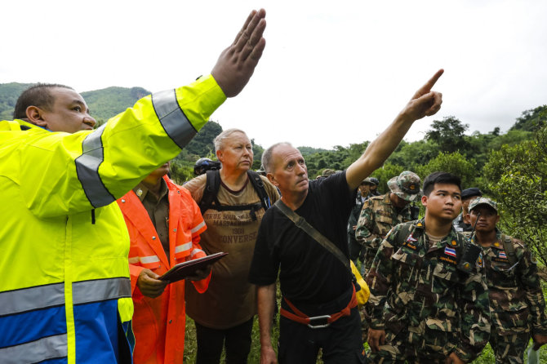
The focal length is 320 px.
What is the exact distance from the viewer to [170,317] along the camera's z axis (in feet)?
7.51

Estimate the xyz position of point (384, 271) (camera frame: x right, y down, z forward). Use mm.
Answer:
(1042, 842, 3039)

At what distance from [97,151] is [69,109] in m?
0.70

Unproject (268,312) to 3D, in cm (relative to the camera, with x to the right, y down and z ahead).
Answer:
(-4, 110, 273)

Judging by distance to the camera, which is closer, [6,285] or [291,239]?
[6,285]

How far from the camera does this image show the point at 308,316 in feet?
8.38

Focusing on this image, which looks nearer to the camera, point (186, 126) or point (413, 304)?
point (186, 126)

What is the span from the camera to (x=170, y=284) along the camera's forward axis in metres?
2.32

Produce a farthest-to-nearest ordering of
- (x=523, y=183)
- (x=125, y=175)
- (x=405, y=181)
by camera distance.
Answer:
(x=405, y=181)
(x=523, y=183)
(x=125, y=175)

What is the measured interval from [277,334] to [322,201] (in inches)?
116

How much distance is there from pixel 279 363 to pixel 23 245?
2.15m

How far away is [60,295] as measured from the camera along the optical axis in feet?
4.13

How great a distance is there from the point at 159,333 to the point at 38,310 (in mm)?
1181

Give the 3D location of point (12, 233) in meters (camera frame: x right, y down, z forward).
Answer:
(-1.00, 0.19, 1.23)

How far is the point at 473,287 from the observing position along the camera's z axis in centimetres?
268

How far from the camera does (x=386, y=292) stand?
3.00m

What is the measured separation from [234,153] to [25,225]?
7.04 feet

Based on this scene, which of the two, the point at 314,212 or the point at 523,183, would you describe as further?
the point at 523,183

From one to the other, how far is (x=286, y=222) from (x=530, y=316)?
10.0 ft

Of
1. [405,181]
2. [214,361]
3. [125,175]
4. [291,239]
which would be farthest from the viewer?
[405,181]

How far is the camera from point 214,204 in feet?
10.2

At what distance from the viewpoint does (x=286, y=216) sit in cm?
264

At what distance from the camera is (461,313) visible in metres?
2.75
